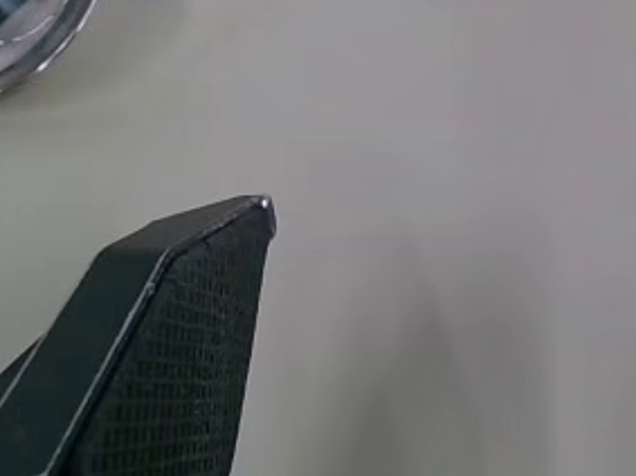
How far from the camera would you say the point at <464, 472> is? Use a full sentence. The picture puts the point at <464, 472> at a depth of 13.1 cm.
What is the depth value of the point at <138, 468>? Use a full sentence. The picture puts the point at <138, 468> at a depth of 7.0 cm.
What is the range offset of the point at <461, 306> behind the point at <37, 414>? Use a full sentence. Taking the point at <37, 414> as the reference, the point at <461, 306> is farther away by 8.4 cm.
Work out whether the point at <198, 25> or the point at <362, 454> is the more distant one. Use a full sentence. Given the point at <198, 25> and the point at <362, 454>, the farther one from the lens is the point at <198, 25>.
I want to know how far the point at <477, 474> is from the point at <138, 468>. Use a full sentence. The real-world distance between the point at <477, 474> and the point at <138, 468> is approximately 7.3 cm.
